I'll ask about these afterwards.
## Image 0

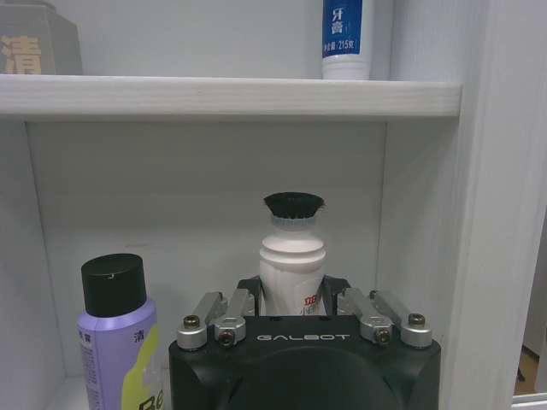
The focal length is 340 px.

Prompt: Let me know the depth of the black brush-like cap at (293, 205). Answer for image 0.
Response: 190 millimetres.

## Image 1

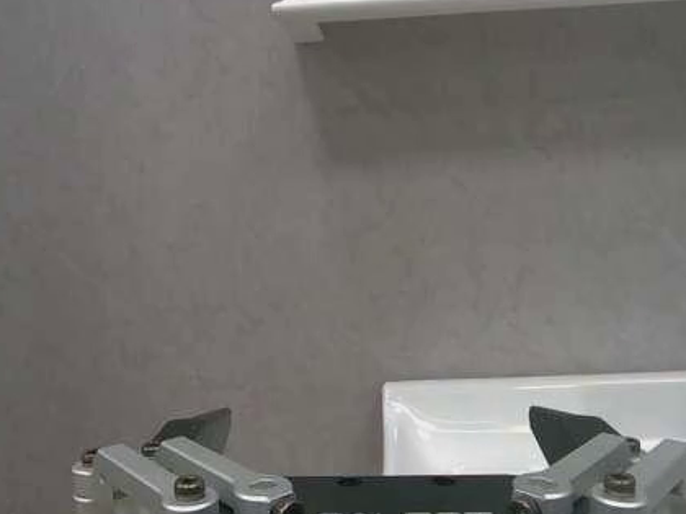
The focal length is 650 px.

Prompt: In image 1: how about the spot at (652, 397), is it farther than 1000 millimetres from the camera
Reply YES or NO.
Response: NO.

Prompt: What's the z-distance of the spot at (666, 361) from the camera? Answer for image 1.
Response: 688 millimetres.

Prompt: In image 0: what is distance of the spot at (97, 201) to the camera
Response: 253 millimetres.

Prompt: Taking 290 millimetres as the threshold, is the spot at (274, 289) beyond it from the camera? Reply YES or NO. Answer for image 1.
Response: YES.

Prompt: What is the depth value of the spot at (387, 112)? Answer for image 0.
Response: 172 millimetres.

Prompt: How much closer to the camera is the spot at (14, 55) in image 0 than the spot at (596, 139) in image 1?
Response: 482 millimetres.

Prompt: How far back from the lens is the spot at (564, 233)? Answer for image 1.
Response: 674 millimetres.

